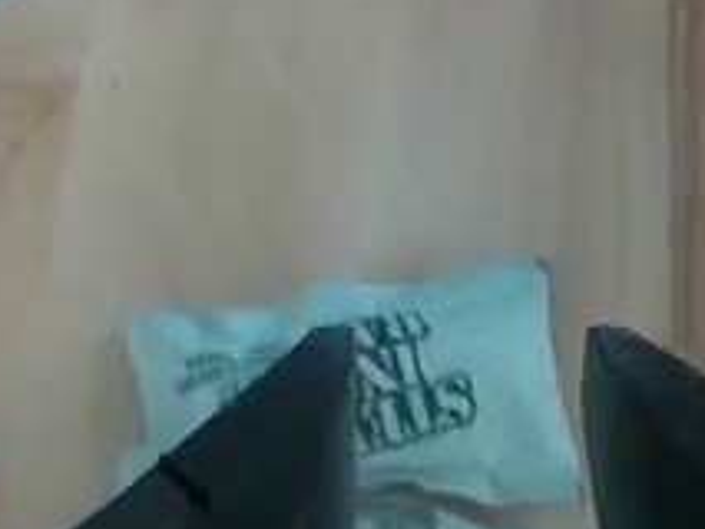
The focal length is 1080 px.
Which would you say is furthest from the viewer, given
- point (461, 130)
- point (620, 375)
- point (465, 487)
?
point (461, 130)

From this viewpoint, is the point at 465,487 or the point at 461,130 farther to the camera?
the point at 461,130

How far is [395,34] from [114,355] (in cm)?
6.0

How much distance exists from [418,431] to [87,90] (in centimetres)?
7.5

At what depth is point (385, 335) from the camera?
133 mm

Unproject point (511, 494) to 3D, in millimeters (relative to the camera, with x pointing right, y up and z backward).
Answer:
(19, -27, -128)

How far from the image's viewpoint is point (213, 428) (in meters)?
0.082

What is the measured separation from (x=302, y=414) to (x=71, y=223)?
0.083 meters

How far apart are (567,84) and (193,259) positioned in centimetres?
5.7

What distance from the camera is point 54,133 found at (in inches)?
6.41

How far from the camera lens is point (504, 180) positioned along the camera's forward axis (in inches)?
5.71

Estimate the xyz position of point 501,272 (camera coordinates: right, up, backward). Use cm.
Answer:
(1.9, -0.1, -13.6)

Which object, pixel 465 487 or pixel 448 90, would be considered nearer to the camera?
pixel 465 487

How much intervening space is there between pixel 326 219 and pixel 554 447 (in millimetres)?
44

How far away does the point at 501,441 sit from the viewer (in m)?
0.130

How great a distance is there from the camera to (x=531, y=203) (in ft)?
0.470

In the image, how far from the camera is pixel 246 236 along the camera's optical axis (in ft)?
0.495

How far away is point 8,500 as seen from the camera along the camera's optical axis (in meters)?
0.147

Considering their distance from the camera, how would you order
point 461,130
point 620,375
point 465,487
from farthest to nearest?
point 461,130, point 465,487, point 620,375

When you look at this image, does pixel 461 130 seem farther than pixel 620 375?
Yes

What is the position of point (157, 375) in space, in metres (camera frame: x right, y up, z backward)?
(-0.025, -0.014, -0.140)

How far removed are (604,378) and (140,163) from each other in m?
0.085

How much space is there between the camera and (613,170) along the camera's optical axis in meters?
0.142
